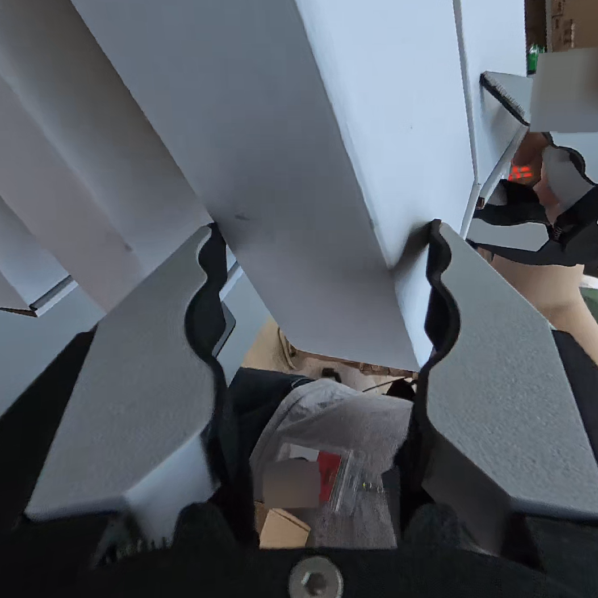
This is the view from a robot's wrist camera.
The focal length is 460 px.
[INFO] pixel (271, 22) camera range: 8 centimeters
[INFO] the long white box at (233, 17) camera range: 8 centimeters
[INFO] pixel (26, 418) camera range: 8 centimeters
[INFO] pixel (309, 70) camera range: 9 centimeters
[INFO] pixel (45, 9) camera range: 14 centimeters
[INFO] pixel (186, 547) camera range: 6 centimeters
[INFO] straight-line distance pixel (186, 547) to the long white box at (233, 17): 9 centimeters
